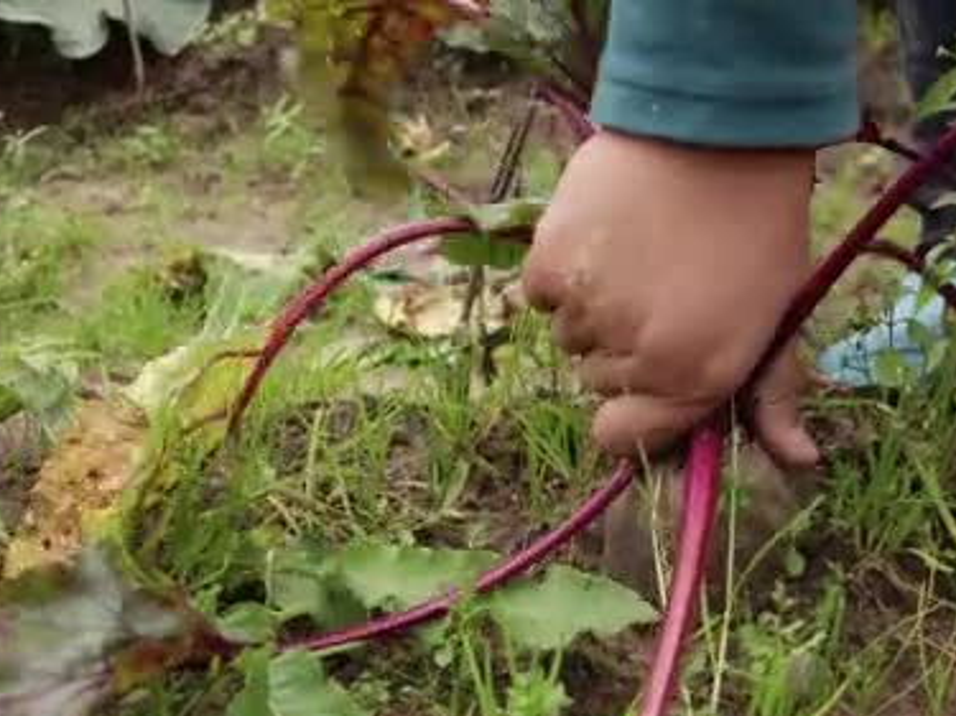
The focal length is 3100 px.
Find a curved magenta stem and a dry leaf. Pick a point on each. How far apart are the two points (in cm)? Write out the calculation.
Curved magenta stem: pixel (485, 579), depth ~ 100.7 cm
Dry leaf: pixel (77, 485), depth ~ 104.8 cm
Gap across the image ~ 14.3 cm
Depth gap = 104.8 - 100.7 = 4.1 cm
Straight-line distance = sqrt(gap across the image**2 + depth gap**2) = sqrt(14.3**2 + 4.1**2) = 14.9 cm
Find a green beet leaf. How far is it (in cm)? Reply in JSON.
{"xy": [567, 610], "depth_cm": 98.2}
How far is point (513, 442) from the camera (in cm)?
115.4
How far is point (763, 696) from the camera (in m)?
0.967
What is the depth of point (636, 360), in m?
0.997
